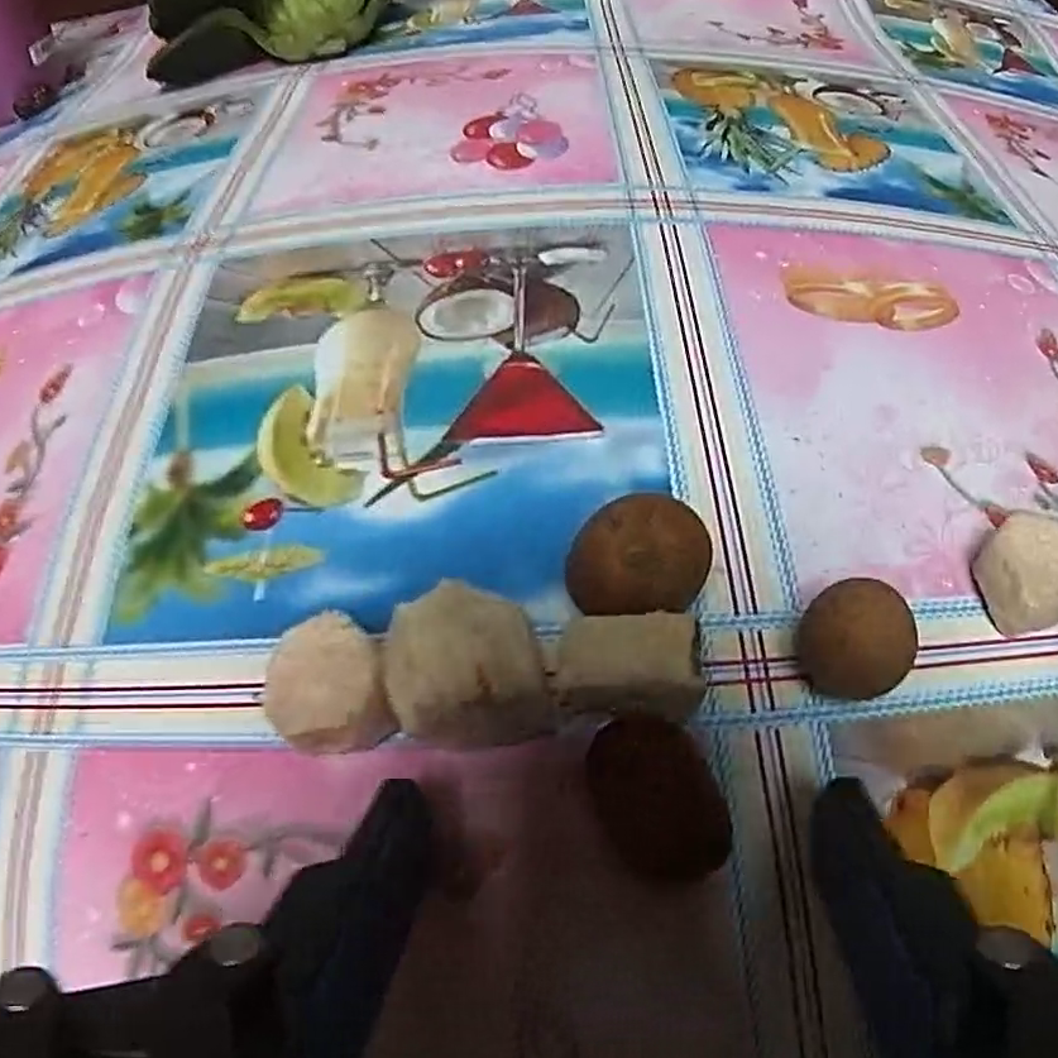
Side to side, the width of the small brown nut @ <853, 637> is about 0.02 m.
